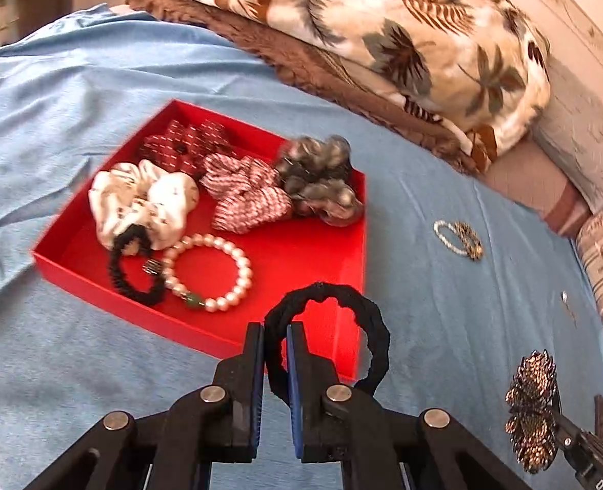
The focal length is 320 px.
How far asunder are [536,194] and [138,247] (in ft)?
2.671

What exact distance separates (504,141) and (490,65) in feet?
0.503

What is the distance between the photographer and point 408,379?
25.0 centimetres

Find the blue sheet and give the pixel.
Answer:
[22,137]

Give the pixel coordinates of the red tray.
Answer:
(333, 235)

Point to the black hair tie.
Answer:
(374,327)

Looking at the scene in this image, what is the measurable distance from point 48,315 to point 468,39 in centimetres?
68.7

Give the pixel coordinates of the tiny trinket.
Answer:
(567, 300)

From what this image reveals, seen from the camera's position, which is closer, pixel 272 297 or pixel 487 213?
pixel 272 297

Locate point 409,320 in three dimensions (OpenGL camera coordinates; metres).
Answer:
(0.108, -0.074, -0.293)

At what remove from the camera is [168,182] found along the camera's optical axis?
224mm

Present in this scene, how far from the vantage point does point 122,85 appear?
1.118 feet

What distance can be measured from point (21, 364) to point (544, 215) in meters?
0.965

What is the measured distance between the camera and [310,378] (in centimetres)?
9.0

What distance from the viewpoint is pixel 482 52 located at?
16.52 inches

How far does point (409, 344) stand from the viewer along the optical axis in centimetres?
27.4

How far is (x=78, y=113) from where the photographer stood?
11.04 inches

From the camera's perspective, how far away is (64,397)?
0.136 m

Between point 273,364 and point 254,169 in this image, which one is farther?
point 254,169

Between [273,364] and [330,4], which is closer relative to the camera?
[273,364]

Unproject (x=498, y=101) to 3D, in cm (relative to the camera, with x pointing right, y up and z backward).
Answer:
(38.6, 27.5, -47.5)
